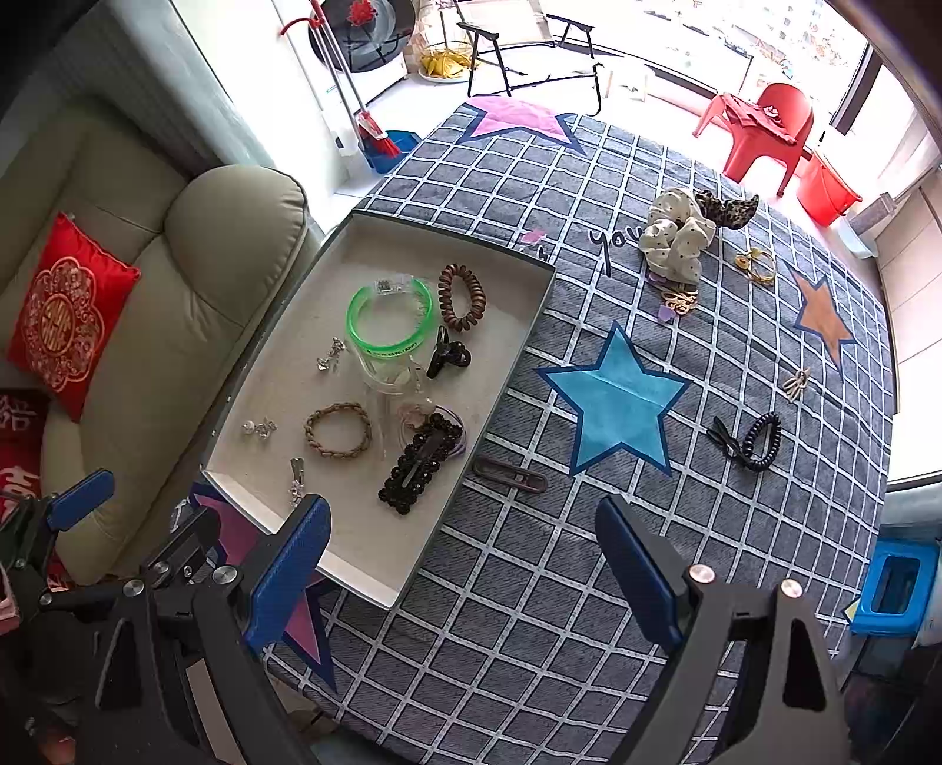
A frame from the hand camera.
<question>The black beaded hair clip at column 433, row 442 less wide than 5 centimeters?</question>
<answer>yep</answer>
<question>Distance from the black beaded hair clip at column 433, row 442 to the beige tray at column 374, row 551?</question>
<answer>Approximately 10.0 centimeters.</answer>
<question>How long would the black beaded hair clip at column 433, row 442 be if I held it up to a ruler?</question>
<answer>I'd say 7.9 centimeters.</answer>
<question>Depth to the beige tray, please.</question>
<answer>It's about 26.5 centimeters away.</answer>
